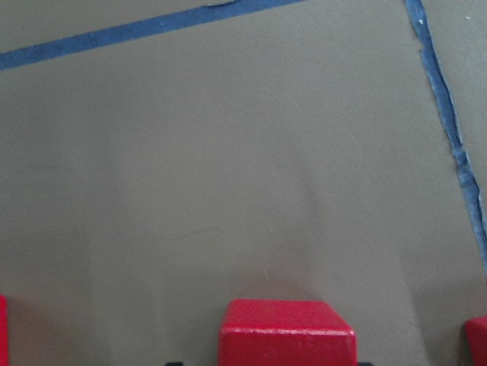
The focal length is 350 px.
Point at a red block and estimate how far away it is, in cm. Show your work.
Position in the image: (262, 332)
Opposite edges: (220, 332), (354, 332)
Apparent size = 354 - 220 = 134 px
Real size ≈ 4.8 cm
Depth = focal length · real size / apparent size = 350 · 4.8 / 134 = 12.5 cm
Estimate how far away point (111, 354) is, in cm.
17.6
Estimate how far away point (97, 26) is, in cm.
19.7
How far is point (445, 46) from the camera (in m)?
0.190
